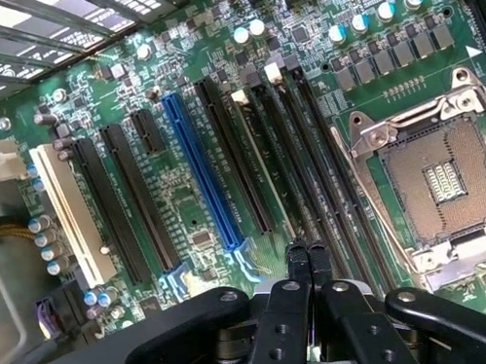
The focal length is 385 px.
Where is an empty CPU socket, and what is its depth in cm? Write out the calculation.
Location: (448, 183)
Edge pixels: (423, 129), (467, 231)
Size in the image = sqrt((467 - 423)^2 + (231 - 129)^2) = 111 px
Real size: about 5.7 cm
Distance = focal length * real size / size in the image = 385 * 5.7 / 111 = 19.8 cm
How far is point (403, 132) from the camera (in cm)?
19.7
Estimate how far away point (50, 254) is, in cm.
22.4
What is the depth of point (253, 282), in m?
0.217
